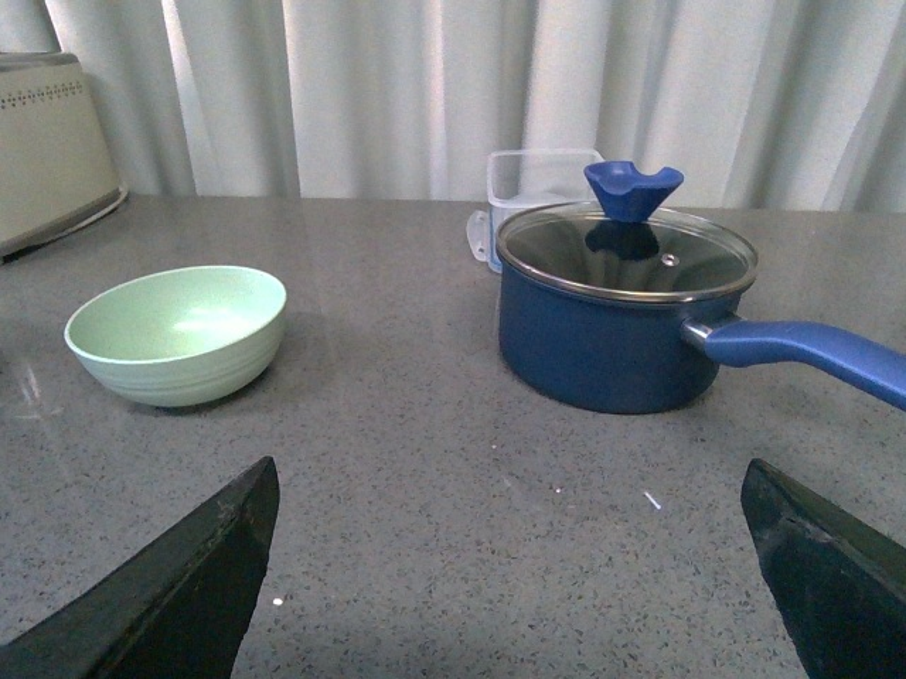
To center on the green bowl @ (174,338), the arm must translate left.
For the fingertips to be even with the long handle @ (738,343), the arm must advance 18.1 cm.
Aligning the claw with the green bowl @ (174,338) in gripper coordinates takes 22.0 cm left and 13.8 cm down.
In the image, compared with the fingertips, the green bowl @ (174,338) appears higher.
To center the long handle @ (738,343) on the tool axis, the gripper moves 14.1 cm right and 7.7 cm down.
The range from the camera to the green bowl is 42.4 cm.
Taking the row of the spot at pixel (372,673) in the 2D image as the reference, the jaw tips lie above it.
